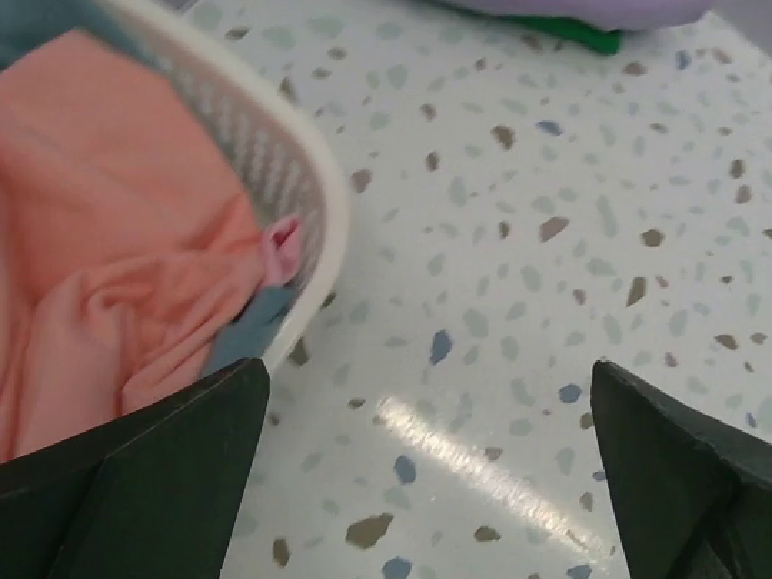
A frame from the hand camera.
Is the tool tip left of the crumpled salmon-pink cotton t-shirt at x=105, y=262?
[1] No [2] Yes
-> 1
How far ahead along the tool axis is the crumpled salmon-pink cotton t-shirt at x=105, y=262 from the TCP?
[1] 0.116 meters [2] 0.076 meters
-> 2
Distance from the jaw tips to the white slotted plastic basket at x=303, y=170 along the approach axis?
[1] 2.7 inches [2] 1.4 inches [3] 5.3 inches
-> 3
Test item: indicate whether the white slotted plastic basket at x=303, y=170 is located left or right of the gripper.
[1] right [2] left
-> 2
